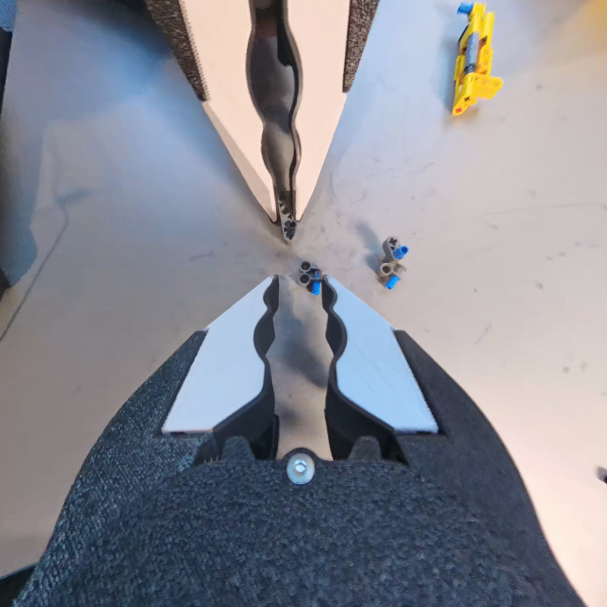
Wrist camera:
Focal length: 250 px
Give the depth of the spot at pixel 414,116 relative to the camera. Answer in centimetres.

17.6 cm.

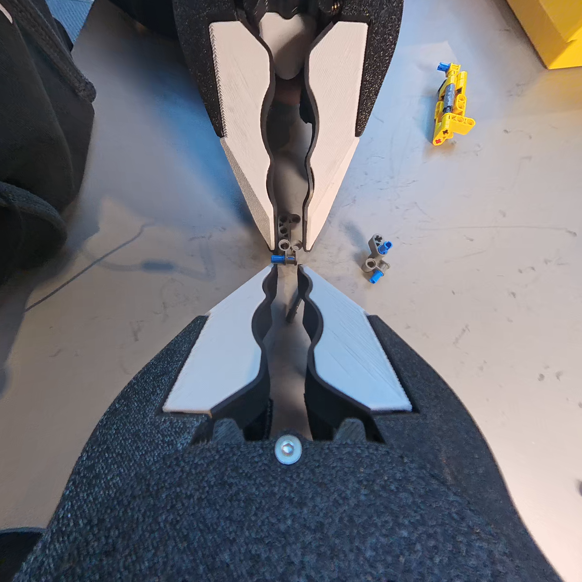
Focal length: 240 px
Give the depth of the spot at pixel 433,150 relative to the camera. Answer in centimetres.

19.7 cm.

